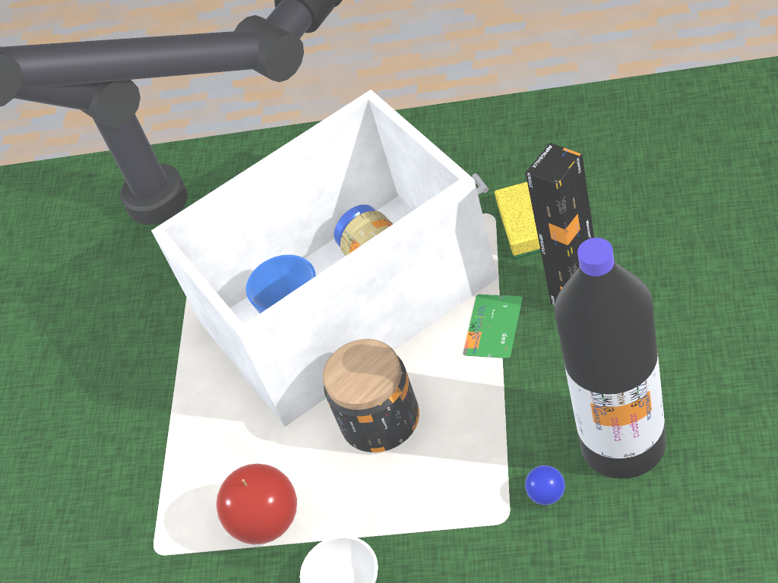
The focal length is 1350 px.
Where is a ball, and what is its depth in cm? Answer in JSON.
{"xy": [545, 485], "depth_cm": 134.4}
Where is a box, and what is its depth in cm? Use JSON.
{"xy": [559, 212], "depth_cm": 137.4}
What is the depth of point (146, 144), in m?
1.674
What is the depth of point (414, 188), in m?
1.599
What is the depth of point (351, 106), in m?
1.547
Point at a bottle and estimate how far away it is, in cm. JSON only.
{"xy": [611, 363], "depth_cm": 121.6}
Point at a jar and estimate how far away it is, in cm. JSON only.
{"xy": [371, 395], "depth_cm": 138.1}
